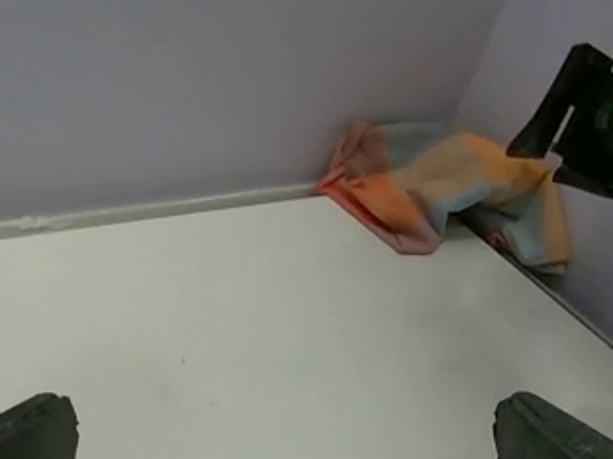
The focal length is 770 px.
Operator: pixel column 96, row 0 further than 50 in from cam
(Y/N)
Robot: N.
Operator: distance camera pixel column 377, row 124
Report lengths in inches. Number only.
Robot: 37.4
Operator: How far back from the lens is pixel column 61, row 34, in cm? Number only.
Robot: 65.1
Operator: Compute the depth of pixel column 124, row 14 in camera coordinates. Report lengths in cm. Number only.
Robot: 67.4
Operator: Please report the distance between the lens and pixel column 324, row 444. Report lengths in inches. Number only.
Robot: 22.8
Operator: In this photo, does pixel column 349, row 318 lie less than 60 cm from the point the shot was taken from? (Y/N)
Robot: N.
